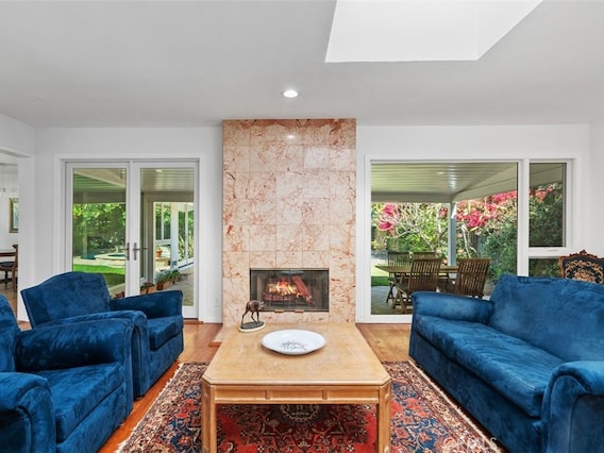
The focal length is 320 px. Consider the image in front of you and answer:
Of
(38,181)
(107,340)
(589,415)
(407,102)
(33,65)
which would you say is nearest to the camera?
(589,415)

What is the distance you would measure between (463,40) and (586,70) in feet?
3.68

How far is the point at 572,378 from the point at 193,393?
2.18m

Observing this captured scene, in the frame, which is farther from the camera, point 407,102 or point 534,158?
point 534,158

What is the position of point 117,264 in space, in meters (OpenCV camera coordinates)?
(-2.43, 0.50, 4.04)

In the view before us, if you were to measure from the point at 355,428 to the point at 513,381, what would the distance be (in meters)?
0.89

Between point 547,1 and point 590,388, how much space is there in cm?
199

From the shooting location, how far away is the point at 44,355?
1713mm

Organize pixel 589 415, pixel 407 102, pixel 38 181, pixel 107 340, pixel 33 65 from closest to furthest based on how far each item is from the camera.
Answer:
pixel 589 415 → pixel 107 340 → pixel 33 65 → pixel 407 102 → pixel 38 181

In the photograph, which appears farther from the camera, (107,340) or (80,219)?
(80,219)

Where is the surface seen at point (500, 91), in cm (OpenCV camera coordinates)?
(181, -124, 299)

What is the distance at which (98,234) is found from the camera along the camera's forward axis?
13.2 ft

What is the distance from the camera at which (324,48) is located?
2.20 m

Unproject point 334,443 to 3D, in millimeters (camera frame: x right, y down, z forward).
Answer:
(175, 1201, 1756)

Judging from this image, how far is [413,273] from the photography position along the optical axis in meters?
4.14

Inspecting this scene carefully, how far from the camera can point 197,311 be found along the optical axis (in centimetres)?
402

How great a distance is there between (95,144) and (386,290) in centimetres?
421

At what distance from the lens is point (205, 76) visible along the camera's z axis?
256cm

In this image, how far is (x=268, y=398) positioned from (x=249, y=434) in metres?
0.43

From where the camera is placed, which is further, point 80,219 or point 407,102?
point 80,219

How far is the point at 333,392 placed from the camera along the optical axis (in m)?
1.59

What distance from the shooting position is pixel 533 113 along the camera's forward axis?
3.57 m

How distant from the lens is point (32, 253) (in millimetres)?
3851
